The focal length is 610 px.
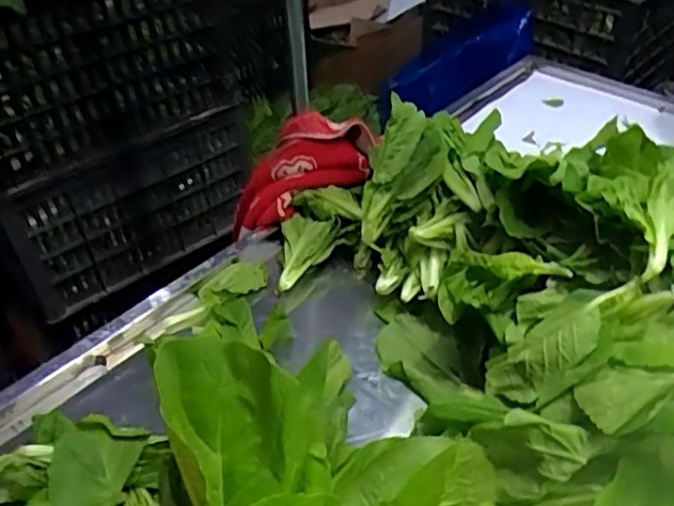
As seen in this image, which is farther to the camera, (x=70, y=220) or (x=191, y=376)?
(x=70, y=220)

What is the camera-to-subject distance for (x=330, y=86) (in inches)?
73.26

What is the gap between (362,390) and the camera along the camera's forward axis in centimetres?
58.1

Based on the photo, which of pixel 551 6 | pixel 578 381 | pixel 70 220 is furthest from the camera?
pixel 551 6

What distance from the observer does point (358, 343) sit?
619mm

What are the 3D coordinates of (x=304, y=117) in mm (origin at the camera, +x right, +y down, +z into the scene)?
(-37, -151, 684)

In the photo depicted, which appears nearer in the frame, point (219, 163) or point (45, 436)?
point (45, 436)

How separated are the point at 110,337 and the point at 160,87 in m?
0.604

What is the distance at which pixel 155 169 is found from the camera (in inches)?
44.57

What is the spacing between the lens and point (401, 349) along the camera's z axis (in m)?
0.598

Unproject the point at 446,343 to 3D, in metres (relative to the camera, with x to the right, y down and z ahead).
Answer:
(0.107, 0.089, 0.600)

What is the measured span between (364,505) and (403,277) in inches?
14.03

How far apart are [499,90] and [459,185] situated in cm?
45.6

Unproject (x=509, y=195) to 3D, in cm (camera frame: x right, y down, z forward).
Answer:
(15.6, -5.2, 55.7)

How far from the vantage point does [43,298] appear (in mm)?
1142

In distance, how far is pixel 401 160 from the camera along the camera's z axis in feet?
2.063

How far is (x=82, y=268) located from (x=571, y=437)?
39.34 inches

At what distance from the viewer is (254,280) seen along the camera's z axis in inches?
26.16

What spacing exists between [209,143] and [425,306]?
84.5 cm

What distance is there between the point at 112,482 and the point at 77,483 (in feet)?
0.077

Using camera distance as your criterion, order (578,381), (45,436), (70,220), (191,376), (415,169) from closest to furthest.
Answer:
(191,376), (578,381), (45,436), (415,169), (70,220)

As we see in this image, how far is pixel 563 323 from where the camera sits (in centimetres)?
44.1

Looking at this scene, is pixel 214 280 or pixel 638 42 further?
pixel 638 42
